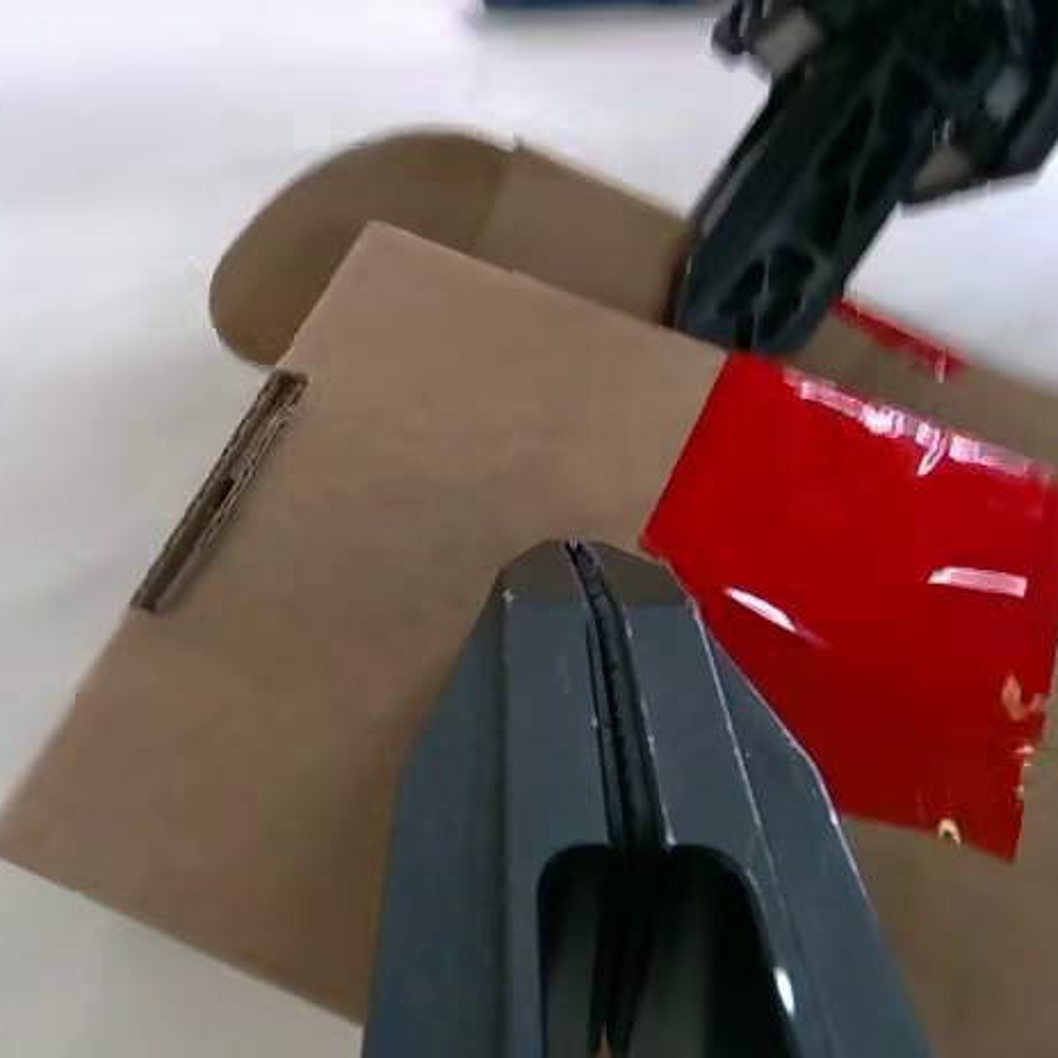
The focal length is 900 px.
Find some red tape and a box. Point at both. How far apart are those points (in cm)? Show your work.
Red tape: at (869, 555), depth ≈ 10.8 cm
Box: at (475, 397), depth ≈ 11.2 cm
Gap across the image ≈ 5.1 cm
Depth gap = 11.2 - 10.8 = 0.4 cm
Straight-line distance = √(gap across the image² + depth gap²) = √(5.1² + 0.4²) = 5.1 cm
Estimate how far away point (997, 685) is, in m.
0.102
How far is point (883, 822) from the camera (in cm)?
9.4
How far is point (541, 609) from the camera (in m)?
0.073
